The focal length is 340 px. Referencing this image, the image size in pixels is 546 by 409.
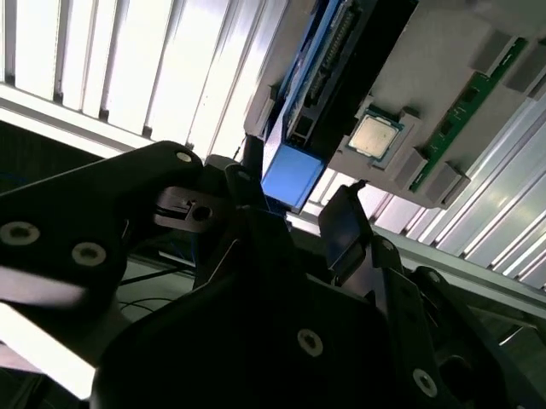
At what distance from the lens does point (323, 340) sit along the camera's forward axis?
6.6 centimetres

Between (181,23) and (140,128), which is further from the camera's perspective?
(140,128)

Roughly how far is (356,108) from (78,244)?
11.3 centimetres

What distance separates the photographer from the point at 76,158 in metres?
1.219

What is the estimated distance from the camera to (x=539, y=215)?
342 mm

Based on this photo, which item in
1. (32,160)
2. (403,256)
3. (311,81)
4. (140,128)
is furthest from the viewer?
(32,160)

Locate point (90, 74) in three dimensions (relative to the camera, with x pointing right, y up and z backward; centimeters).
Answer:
(-15.3, 10.9, -28.3)

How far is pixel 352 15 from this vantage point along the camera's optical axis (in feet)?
0.399

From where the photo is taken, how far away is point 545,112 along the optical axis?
28.7cm

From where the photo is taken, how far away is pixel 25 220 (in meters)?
0.063

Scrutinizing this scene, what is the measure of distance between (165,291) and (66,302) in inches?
57.63

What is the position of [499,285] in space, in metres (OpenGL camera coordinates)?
(0.267, -0.098, -0.392)

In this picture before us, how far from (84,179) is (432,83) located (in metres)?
0.277

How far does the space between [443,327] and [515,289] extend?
384 mm

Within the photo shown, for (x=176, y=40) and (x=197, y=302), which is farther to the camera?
(x=176, y=40)

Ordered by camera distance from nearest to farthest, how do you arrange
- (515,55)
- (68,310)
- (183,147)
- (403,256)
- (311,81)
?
(68,310), (183,147), (311,81), (515,55), (403,256)

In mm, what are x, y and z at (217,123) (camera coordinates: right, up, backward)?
(-48, 71, -302)

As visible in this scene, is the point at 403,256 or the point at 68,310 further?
the point at 403,256

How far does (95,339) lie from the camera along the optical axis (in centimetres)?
6.1

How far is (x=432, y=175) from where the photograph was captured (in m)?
0.314

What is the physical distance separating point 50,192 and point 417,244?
0.363m

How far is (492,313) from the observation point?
54.78 inches

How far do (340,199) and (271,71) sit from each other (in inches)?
6.53
